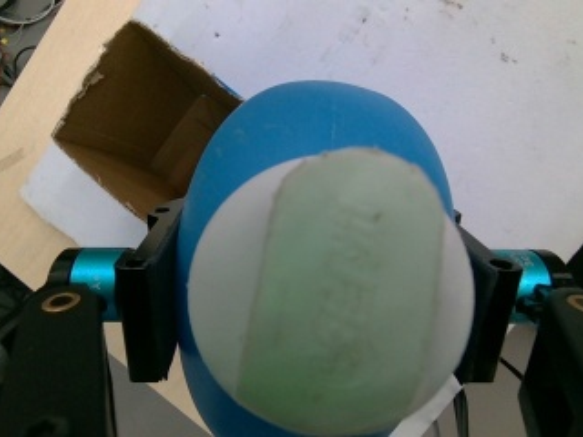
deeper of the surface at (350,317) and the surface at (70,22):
The surface at (70,22)
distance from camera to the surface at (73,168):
423 millimetres
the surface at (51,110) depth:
437 millimetres
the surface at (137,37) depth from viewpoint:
265 millimetres
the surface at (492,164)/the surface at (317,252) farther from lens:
The surface at (492,164)
